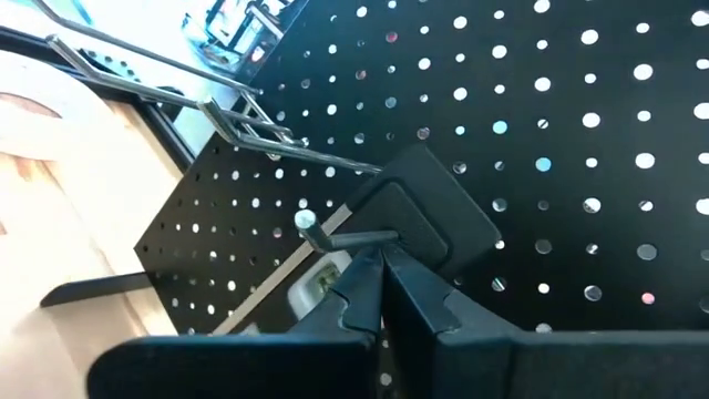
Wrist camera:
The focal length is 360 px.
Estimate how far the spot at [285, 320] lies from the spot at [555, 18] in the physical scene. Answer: 199 mm.
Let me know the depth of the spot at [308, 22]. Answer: 211 mm.
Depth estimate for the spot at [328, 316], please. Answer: 63 mm.
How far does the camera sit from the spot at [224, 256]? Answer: 239 mm.
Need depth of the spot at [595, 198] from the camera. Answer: 146 mm.
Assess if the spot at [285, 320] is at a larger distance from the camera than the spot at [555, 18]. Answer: Yes.
